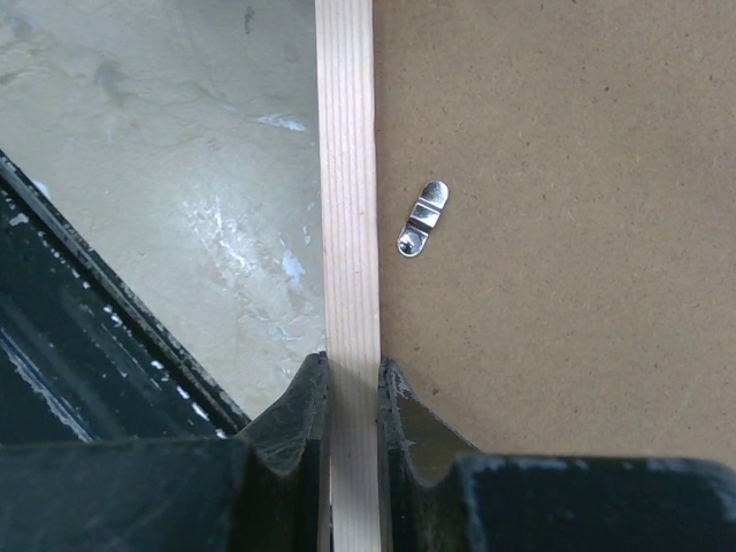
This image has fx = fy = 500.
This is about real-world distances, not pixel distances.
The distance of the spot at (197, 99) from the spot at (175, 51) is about 1.0 in.
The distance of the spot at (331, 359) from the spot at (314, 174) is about 4.9 in.
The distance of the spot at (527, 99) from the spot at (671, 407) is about 5.5 in.
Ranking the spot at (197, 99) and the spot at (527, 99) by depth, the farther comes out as the spot at (197, 99).
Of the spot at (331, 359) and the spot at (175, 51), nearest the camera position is the spot at (331, 359).
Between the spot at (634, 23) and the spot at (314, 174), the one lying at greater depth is the spot at (314, 174).
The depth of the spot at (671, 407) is 8.2 in.
